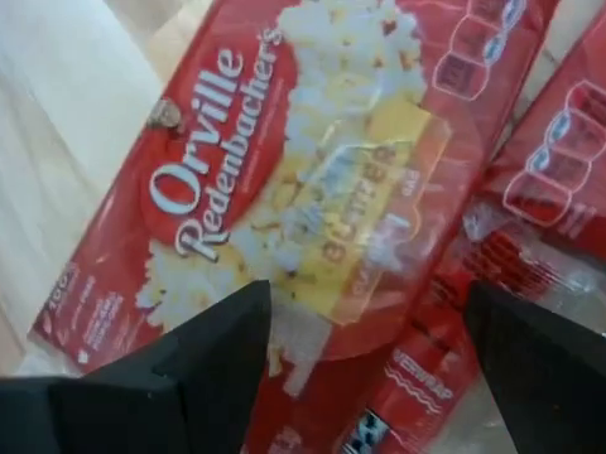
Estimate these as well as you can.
Query: Would you say the point at (518, 250) is behind the point at (83, 95), depth-wise, from the camera's view?
Result: no
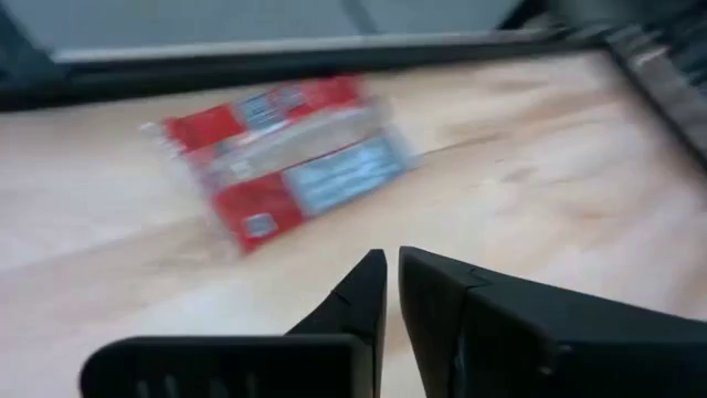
Query: Would you say the point at (519, 245) is behind the point at (557, 155), depth-wise, from the camera's view?
Result: no
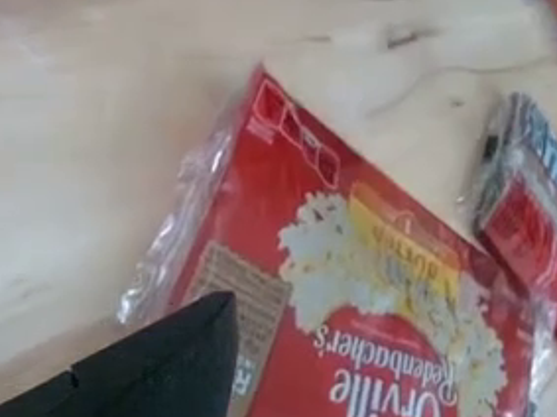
Query: Would you say the point at (453, 272) is behind the point at (272, 376), depth-wise, from the camera's view?
Result: yes
